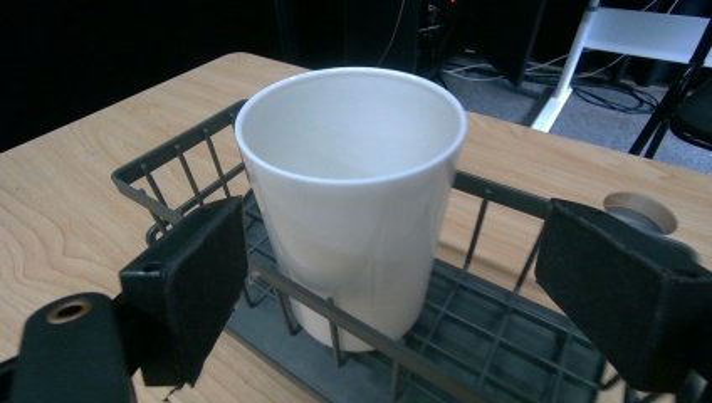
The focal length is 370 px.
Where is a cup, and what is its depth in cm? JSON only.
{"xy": [353, 193], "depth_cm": 9.4}
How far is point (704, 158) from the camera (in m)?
1.265
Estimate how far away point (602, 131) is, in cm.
141.8
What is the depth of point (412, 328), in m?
0.181
